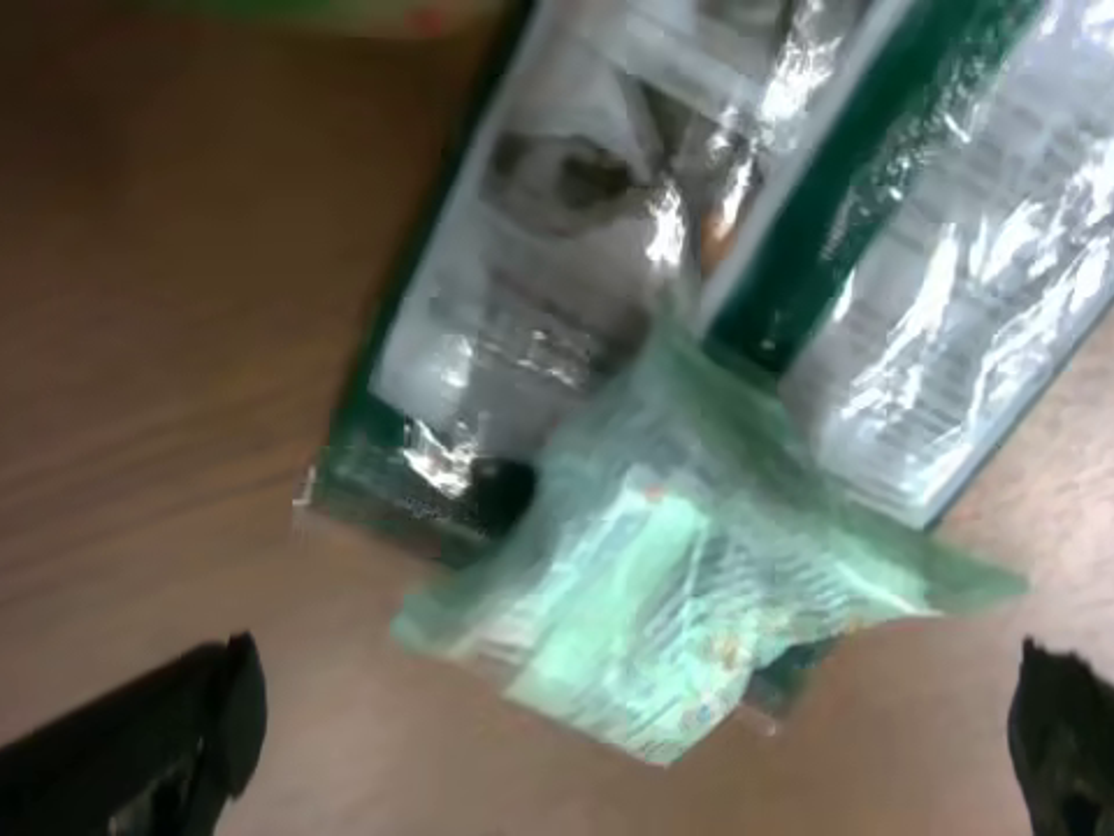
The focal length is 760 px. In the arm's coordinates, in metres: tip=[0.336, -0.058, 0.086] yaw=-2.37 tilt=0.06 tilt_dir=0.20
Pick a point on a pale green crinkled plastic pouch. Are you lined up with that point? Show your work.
Pale green crinkled plastic pouch: pixel (674, 579)
Going straight down, the gripper lands at: (640, 409)
Gap right in the picture ≈ 0.009 m
Gap up in the picture ≈ -0.015 m
Picture right, in the arm's axes = (cos(yaw), sin(yaw)) = (cos(-2.37), sin(-2.37)) = (-0.717, -0.697)
Picture up, in the arm's axes = (-sin(yaw), cos(yaw)) = (0.697, -0.717)
Move = gap right × picture right + gap up × picture up = 0.009 × (-0.717, -0.697) + (-0.015) × (0.697, -0.717) = (-0.017, 0.004) m
Goal = tip + move = (0.336, -0.058) + (-0.017, 0.004) = (0.319, -0.054) m
Distance to move = √((-0.017)² + 0.004²) = 0.017 m
Lined up (within 0.02 m)? 0.017 < 0.02, so yes
